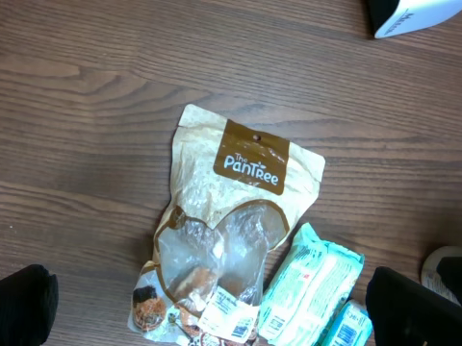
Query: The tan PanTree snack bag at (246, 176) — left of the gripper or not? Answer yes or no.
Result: No.
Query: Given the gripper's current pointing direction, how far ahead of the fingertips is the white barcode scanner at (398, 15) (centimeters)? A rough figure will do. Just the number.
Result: 25
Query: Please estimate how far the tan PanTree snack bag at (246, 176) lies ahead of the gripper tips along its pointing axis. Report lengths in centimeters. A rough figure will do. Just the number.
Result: 18
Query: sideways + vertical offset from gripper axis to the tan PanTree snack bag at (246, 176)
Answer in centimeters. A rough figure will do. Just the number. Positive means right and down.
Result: (4, 6)
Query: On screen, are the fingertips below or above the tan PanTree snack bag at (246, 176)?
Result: Below.
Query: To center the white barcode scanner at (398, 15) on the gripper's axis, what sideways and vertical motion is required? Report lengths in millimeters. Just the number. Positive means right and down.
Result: (183, -78)
